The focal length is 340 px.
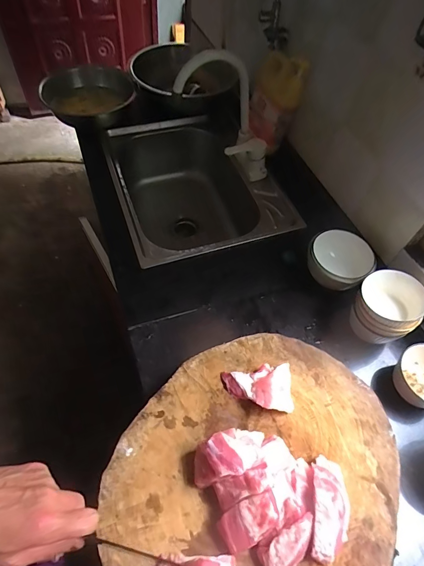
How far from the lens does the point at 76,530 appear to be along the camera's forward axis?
1.007 feet

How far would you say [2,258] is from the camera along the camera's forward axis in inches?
57.98

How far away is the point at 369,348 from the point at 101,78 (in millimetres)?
962

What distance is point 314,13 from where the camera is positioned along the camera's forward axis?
79.9 cm

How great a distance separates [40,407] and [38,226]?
30.27 inches

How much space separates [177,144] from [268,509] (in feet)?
3.277

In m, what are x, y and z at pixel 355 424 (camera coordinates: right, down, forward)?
(0.213, 0.209, 0.508)

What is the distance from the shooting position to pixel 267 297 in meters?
0.723

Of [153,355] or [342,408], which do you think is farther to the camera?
[153,355]

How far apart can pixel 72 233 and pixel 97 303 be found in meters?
0.366

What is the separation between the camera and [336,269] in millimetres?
755

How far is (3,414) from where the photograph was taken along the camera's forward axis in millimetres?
1202

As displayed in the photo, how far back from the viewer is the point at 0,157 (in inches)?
68.49

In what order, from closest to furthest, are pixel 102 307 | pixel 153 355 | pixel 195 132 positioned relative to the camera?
pixel 153 355, pixel 195 132, pixel 102 307

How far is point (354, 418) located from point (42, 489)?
418 millimetres

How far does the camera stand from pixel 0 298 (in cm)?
138.9

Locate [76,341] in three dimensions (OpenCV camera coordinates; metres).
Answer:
(-0.546, 0.234, 1.377)

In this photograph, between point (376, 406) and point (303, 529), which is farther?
point (376, 406)

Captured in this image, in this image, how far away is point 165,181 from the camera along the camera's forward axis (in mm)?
1076

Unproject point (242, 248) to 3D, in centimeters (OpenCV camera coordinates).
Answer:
(6.9, -7.9, 78.5)

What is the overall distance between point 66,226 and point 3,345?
552mm

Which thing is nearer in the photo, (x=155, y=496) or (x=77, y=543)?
(x=77, y=543)

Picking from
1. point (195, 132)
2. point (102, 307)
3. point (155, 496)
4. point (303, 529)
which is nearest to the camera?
point (303, 529)
